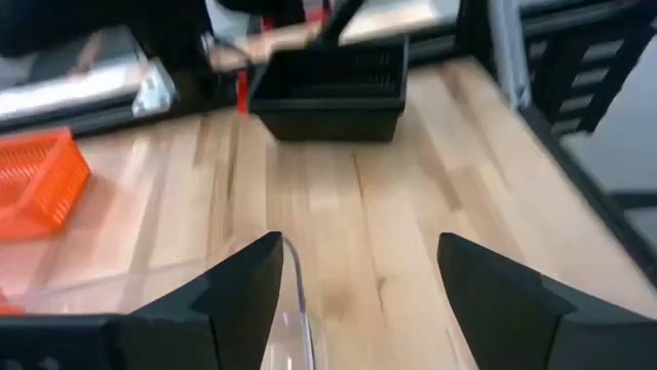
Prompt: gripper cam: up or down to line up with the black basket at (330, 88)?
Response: Up

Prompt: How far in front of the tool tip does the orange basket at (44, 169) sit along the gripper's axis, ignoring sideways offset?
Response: Roughly 0.217 m

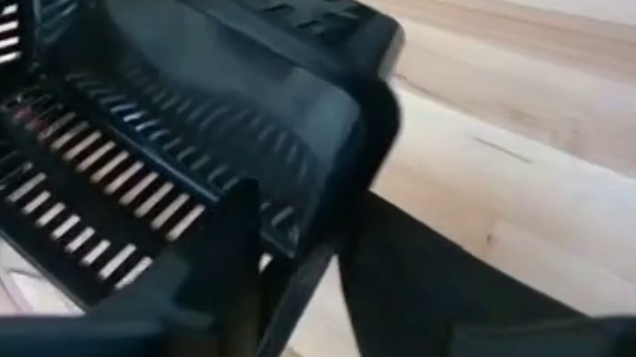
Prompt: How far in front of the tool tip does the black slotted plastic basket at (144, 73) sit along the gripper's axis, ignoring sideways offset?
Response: Roughly 0.069 m

